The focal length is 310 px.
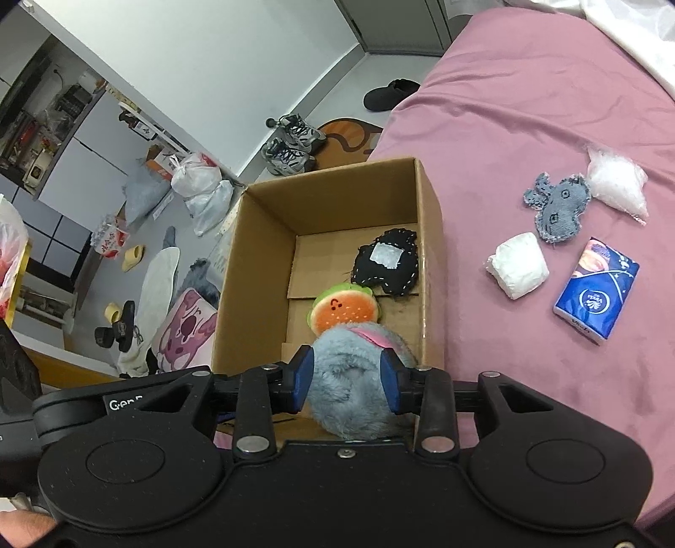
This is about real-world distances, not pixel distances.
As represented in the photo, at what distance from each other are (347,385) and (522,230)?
18.7 cm

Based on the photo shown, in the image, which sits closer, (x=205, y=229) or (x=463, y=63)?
(x=463, y=63)

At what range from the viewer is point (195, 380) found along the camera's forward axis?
0.08 metres

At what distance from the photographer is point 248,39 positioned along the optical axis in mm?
870

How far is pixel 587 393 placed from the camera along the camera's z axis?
0.541ft

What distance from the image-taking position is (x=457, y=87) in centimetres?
31.1

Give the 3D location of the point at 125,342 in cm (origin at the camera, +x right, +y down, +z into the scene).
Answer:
(-102.1, 29.5, 117.8)

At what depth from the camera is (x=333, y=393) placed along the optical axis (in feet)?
0.64

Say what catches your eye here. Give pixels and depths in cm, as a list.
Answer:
- cardboard box (333, 190): 24.6 cm
- burger plush (344, 309): 24.5 cm

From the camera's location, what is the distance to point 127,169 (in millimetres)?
1632

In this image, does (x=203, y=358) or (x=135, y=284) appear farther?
(x=135, y=284)

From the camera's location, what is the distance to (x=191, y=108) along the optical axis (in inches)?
34.55

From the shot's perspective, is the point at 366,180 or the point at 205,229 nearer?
the point at 366,180

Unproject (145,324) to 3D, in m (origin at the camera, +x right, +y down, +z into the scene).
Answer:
(-0.889, 0.204, 1.183)

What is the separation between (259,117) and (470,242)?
3.669 ft

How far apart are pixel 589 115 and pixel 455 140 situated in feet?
0.53

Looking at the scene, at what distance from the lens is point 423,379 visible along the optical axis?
95mm

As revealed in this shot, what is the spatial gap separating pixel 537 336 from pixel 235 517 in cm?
22.9
